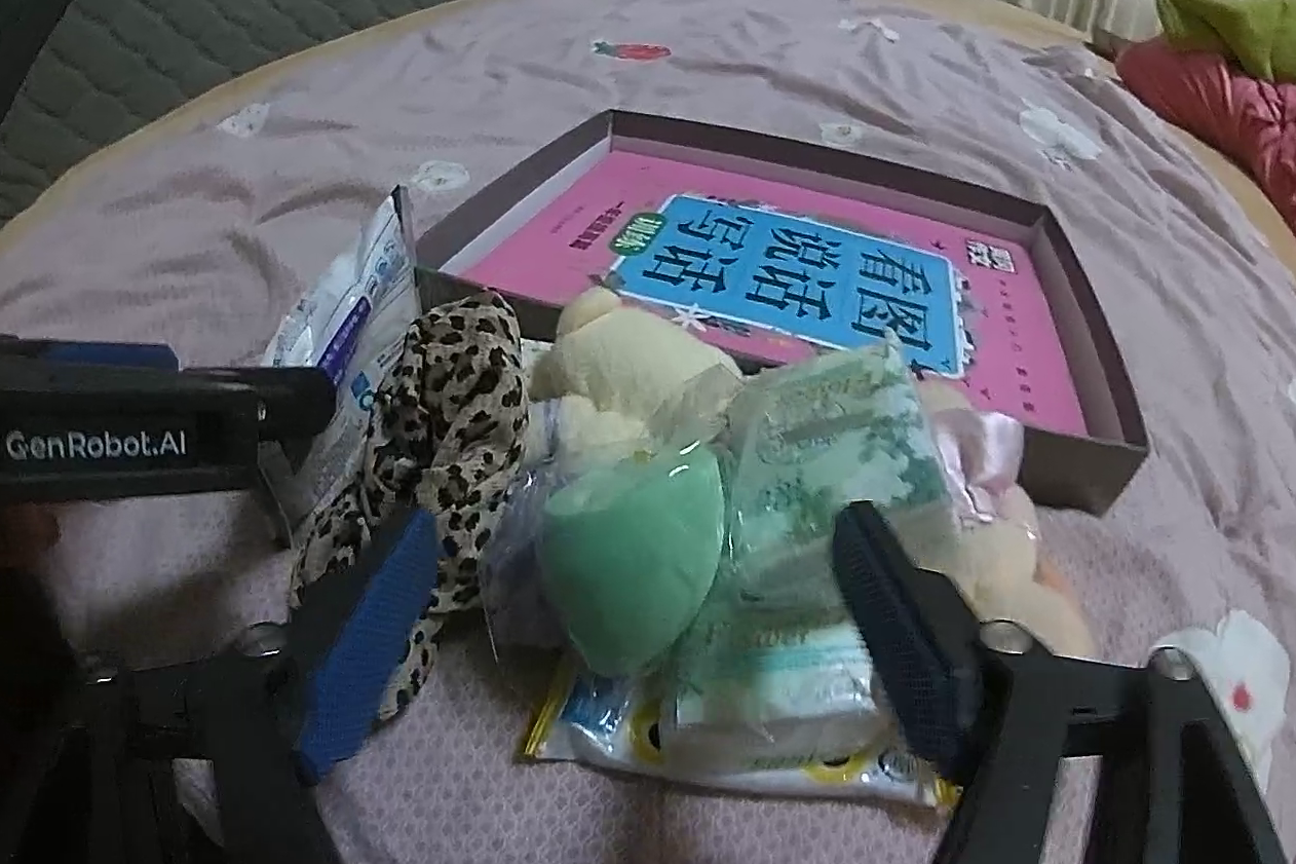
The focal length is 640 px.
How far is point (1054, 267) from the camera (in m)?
0.31
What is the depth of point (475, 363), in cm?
14.7
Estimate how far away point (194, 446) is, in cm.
9.2
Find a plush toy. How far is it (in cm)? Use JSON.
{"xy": [990, 561], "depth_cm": 13.4}
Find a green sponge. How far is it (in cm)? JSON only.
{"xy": [637, 533], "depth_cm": 12.0}
